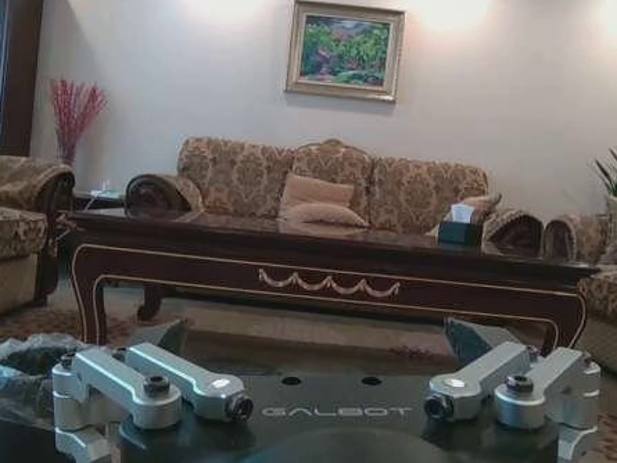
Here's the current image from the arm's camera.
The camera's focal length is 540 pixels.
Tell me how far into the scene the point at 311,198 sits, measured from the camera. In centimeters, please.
Roughly 346.2 centimeters.

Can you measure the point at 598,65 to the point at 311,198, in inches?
Roughly 90.1 inches.

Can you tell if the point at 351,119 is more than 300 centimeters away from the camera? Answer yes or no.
Yes.

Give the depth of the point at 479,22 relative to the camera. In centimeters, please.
Roughly 381.4 centimeters.

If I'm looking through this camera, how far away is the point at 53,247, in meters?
Roughly 2.467 meters.

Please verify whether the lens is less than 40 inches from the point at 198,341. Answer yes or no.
No.

